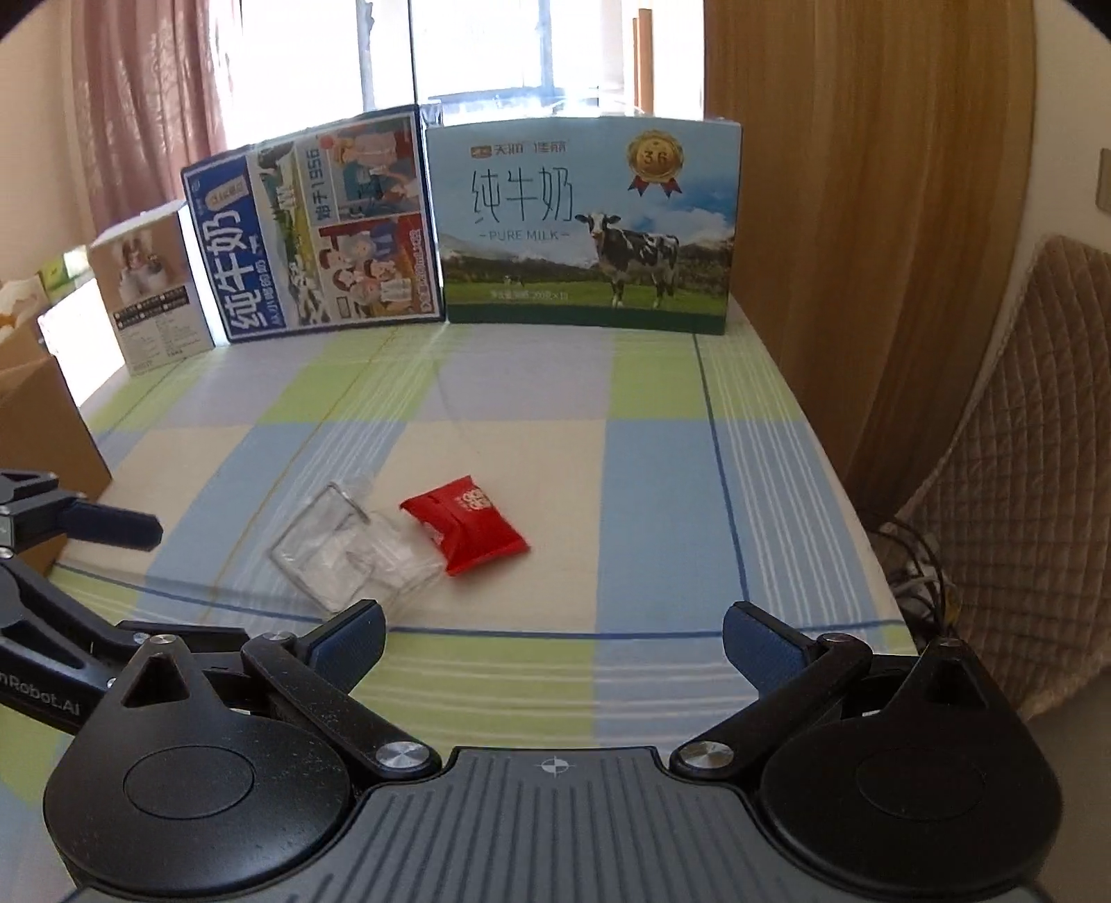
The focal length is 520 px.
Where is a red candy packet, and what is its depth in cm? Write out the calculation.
Position in the image: (460, 519)
Endpoints: (437, 545), (493, 505)
Apparent size = sqrt((493 - 437)^2 + (545 - 505)^2) = 69 px
Real size: about 3.7 cm
Distance from the camera = focal length * real size / apparent size = 520 * 3.7 / 69 = 27.9 cm
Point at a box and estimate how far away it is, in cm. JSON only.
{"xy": [314, 230], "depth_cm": 43.1}
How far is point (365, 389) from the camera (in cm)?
41.2
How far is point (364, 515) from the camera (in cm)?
25.7
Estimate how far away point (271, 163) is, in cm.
37.9
